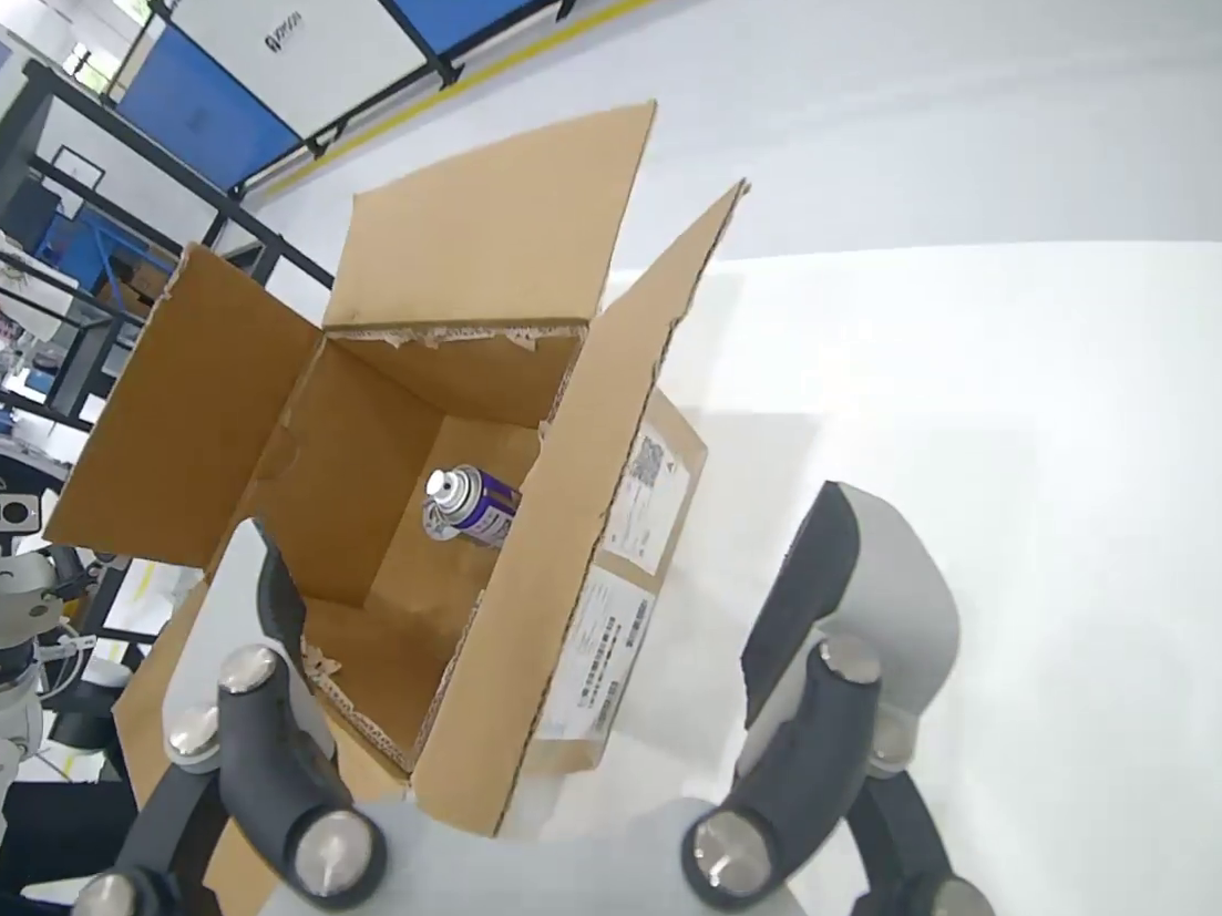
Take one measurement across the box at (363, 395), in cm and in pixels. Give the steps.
True span ≈ 42.4 cm
Edges: (151, 317), (683, 515)
Span in pixels = √((683 − 151)² + (515 − 317)²) = 568 px
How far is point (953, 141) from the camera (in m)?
1.026
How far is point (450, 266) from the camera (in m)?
0.346
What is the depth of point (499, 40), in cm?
252.0
